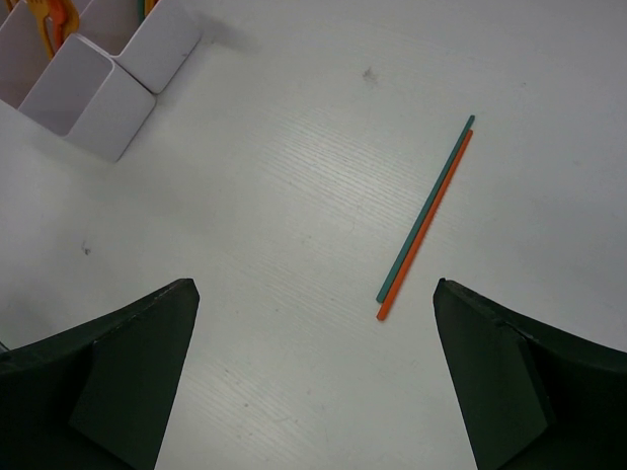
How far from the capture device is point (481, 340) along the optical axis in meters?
0.106

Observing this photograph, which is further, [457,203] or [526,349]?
[457,203]

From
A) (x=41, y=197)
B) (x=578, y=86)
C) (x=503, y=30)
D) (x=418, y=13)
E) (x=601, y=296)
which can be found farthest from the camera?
(x=41, y=197)

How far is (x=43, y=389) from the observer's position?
0.221 feet

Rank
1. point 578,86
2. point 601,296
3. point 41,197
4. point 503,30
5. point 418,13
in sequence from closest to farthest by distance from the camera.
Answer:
point 601,296 < point 578,86 < point 503,30 < point 418,13 < point 41,197

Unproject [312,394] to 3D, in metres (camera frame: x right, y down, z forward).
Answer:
(-0.001, 0.137, 0.344)

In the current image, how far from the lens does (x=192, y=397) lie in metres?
0.371

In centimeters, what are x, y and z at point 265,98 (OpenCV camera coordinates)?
(-5.0, -14.3, 41.8)

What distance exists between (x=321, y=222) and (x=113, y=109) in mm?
248

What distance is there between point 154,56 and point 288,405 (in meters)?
0.376

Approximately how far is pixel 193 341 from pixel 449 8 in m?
0.408

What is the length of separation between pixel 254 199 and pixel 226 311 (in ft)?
0.369

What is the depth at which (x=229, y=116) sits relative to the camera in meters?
0.425

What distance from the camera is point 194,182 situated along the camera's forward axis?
419mm

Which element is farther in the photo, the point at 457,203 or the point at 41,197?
the point at 41,197

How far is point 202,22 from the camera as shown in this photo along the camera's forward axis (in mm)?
462

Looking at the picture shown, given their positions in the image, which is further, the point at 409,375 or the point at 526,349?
the point at 409,375

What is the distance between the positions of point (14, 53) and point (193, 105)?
0.178m

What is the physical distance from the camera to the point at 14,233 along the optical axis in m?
0.469

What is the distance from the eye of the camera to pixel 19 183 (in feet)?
1.588

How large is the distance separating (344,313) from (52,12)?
0.389m

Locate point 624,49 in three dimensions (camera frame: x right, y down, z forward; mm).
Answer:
(265, -159, 337)

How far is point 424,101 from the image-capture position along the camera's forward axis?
1.222 ft
